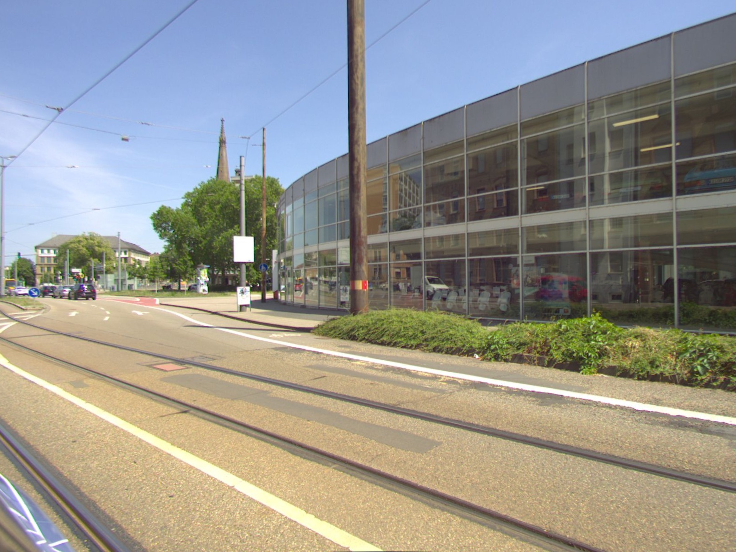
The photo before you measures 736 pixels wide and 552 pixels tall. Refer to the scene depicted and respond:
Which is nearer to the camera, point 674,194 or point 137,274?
point 674,194

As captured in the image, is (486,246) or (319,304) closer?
(486,246)

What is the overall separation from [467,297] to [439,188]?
9060 millimetres

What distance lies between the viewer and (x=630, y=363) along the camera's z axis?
7.00 m

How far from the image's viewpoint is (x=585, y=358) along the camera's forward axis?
737 centimetres

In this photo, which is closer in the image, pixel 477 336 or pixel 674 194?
pixel 477 336

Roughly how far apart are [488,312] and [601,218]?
4994 mm

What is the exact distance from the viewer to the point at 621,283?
24.1 m

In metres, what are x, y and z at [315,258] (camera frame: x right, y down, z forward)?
(-2.94, -0.97, 26.01)

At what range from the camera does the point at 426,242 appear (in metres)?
17.5

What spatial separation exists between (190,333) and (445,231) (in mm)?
9106

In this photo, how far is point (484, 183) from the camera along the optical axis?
21.6 metres

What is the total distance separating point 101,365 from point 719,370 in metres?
10.1

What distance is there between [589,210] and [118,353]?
12001 mm

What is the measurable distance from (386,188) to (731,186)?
14.7 metres

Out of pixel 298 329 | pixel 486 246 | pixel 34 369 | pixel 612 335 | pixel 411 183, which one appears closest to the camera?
pixel 612 335

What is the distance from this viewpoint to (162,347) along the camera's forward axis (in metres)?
11.2

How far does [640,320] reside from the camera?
36.5 ft

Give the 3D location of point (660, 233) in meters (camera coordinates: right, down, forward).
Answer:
(7.72, -1.09, 11.80)

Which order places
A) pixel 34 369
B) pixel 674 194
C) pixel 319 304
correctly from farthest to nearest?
pixel 319 304
pixel 674 194
pixel 34 369

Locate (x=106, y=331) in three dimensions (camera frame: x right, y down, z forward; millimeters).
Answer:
(-8625, 1798, 15509)

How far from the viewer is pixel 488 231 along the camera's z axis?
47.5 ft

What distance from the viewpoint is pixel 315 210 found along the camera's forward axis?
2568cm
